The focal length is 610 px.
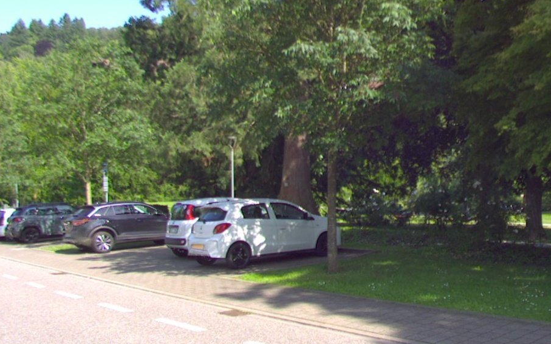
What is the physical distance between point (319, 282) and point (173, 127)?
2068 cm

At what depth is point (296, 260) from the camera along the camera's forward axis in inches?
577

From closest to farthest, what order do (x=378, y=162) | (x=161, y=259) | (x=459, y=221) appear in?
(x=459, y=221)
(x=161, y=259)
(x=378, y=162)

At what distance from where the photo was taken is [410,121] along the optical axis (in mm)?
10922

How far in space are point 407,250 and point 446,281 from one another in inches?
183

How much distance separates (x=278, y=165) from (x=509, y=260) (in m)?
28.8

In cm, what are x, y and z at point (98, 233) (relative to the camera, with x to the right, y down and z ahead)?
(-541, 188, 1997)

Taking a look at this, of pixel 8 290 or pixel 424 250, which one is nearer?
pixel 8 290

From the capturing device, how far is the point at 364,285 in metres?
9.80

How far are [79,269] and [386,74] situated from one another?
9.20 meters

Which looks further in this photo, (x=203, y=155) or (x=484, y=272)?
(x=203, y=155)

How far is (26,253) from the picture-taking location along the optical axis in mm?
22680

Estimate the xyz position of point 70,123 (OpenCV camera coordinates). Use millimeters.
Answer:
(-7073, -1650, 22907)

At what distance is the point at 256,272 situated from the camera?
12769 mm

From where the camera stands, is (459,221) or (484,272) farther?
(459,221)

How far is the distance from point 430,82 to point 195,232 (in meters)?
6.52

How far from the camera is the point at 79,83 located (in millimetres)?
22757

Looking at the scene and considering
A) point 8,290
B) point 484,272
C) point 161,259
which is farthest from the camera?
point 161,259

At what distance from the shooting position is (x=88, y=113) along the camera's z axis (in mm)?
22294

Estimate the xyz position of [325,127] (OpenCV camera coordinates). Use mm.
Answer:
(900, -753, 10618)

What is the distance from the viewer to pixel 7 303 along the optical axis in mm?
10557

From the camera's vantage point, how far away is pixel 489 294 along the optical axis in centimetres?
834

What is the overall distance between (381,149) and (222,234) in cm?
389
